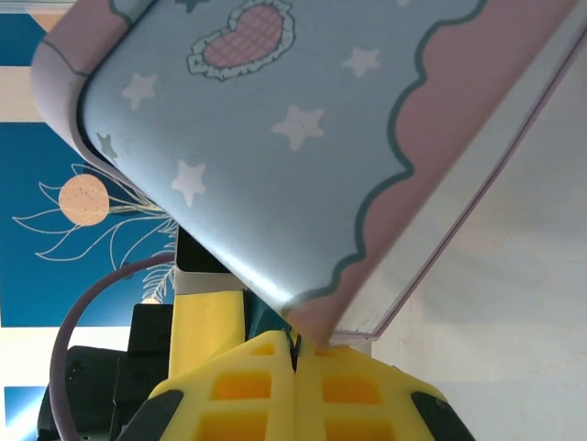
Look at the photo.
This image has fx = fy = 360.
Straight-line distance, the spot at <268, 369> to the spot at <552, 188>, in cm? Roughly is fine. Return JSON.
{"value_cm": 22}
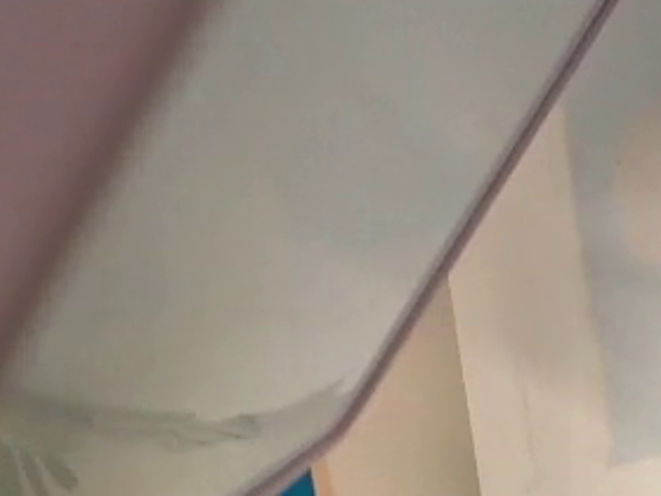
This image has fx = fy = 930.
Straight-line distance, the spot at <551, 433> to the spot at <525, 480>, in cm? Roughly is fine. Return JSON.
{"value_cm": 9}
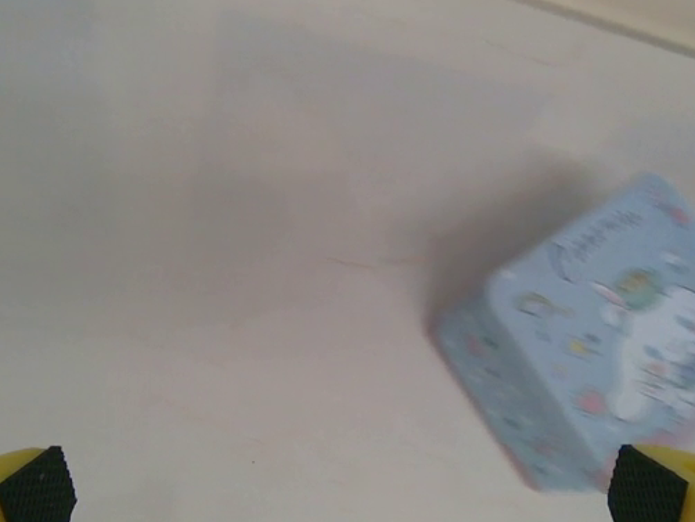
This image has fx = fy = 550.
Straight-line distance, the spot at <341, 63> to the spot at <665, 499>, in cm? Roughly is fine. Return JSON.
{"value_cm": 38}
